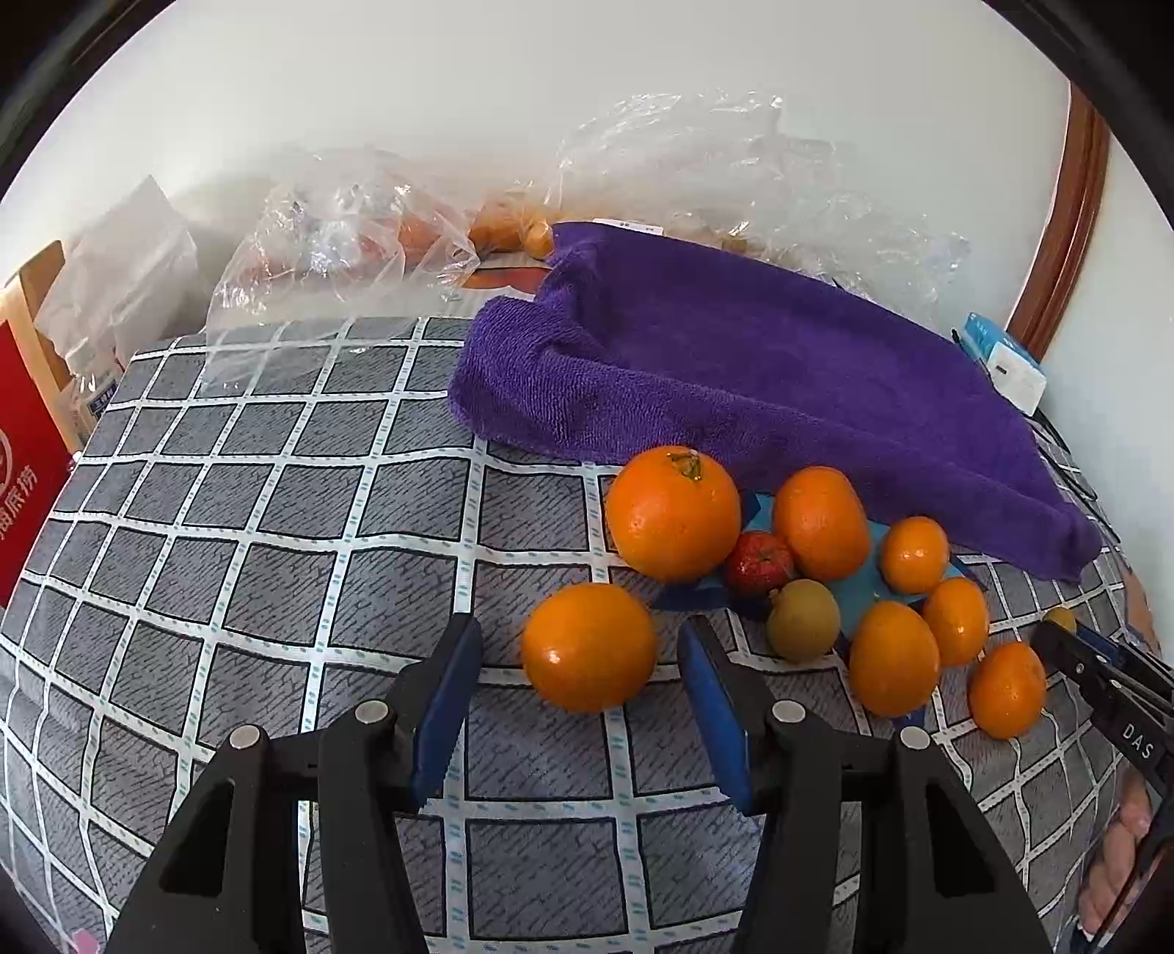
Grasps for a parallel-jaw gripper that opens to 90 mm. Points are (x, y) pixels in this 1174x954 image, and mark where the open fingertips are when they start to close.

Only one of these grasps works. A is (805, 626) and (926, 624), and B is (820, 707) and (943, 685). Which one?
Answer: B

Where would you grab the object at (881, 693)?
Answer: [[867, 752], [892, 591]]

